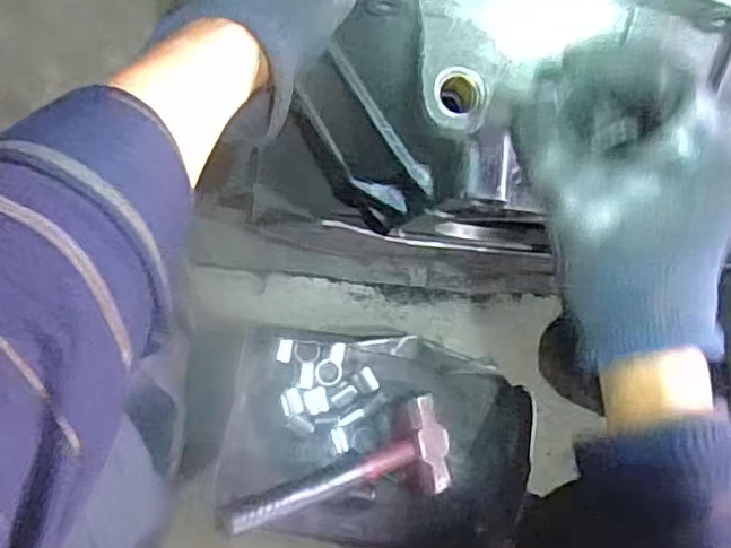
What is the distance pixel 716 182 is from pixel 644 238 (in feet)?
0.119

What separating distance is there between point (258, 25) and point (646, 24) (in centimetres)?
22.5

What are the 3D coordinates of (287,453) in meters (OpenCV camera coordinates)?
(-0.077, 0.178, 0.699)

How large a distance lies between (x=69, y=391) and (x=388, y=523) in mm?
569

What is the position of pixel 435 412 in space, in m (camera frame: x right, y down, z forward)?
(0.072, 0.143, 0.722)

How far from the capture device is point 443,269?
75.2 cm

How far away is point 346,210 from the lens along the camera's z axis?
709 millimetres

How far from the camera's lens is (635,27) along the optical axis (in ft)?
1.307

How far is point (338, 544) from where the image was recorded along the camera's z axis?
0.717 metres

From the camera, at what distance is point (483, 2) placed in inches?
15.73

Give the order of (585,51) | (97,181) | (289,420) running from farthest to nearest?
(289,420), (585,51), (97,181)

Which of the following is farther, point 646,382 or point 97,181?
point 646,382

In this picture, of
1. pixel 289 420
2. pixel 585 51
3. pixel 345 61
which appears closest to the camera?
pixel 585 51

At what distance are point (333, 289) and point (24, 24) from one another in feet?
1.353

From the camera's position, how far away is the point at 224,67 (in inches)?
12.16

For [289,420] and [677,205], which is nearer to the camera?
[677,205]

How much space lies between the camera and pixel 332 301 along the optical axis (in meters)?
0.744

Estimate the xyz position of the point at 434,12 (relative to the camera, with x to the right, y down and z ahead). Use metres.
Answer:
(0.039, -0.147, 0.401)

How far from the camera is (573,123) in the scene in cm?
33.5

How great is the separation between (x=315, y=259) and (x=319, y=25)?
421 mm

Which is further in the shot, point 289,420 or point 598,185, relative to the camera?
point 289,420

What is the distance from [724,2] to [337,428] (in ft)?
1.640

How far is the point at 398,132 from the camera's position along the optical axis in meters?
0.464
